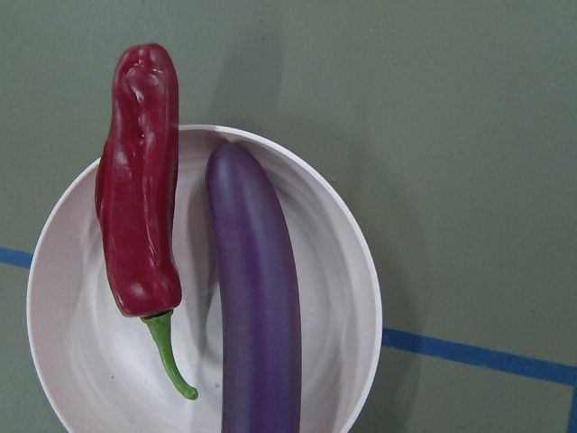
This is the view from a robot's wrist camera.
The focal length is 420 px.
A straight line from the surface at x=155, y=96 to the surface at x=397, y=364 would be 18 cm long.
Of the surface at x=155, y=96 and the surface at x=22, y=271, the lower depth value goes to the surface at x=155, y=96.
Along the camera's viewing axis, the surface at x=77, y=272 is 25 cm out.
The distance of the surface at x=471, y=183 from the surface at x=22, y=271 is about 28 cm.
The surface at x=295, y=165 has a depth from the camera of 21 cm.
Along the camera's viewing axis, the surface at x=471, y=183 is 22 cm out.
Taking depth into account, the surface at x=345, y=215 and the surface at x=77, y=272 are 17 cm apart.
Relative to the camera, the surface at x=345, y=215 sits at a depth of 20 cm.
